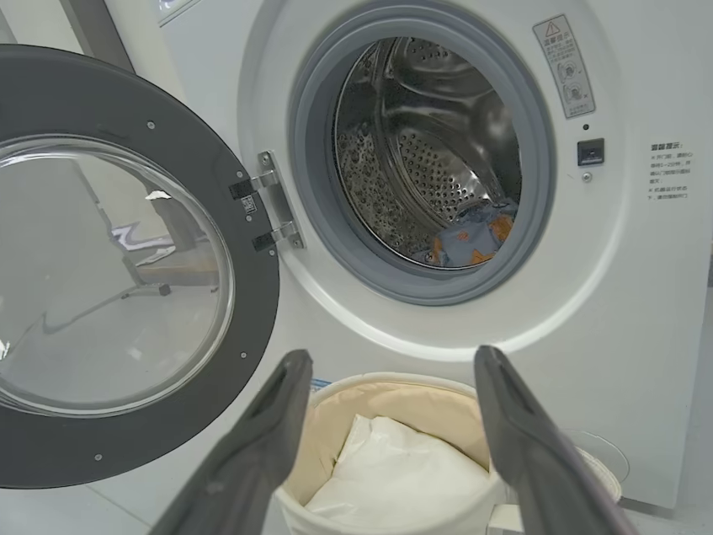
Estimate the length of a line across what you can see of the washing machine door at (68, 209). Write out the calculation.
Actual span ~ 45.4 cm
Edges: (68, 51), (68, 485)
Apparent span = 485 - 51 = 434 px
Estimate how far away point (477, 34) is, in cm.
36.5
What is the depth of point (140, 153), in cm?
45.0
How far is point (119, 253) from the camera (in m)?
0.46
